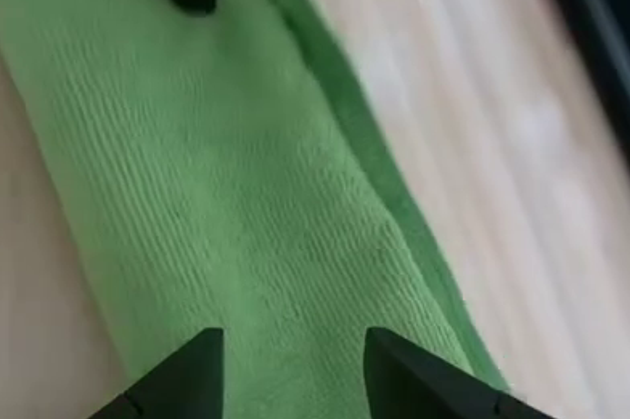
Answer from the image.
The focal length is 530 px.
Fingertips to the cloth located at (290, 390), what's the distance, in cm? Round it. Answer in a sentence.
From the end effector fingertips to the cloth located at (290, 390) it is 3 centimetres.

